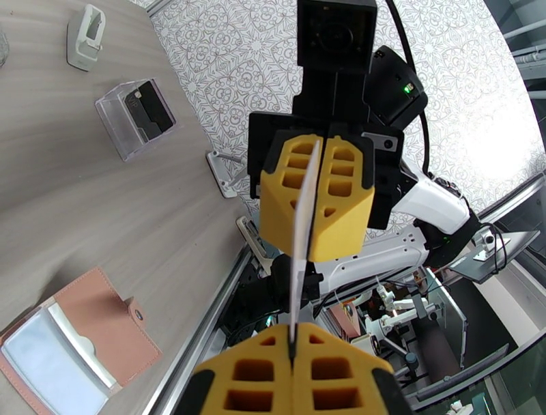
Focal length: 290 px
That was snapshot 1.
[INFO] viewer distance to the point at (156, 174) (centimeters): 44
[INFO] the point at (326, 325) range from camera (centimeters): 90
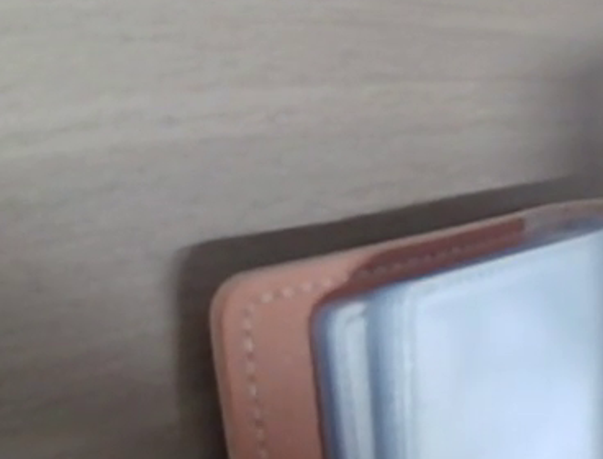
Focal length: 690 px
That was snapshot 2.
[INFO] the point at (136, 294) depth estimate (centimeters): 8
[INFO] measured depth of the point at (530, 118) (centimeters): 12
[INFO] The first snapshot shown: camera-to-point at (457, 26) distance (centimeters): 58
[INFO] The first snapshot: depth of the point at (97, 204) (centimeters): 29
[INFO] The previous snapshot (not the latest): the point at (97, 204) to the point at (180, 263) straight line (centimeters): 16
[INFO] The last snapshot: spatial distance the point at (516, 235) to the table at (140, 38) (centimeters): 7
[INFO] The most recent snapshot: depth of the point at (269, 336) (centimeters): 8
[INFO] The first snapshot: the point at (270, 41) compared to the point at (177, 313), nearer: point at (177, 313)
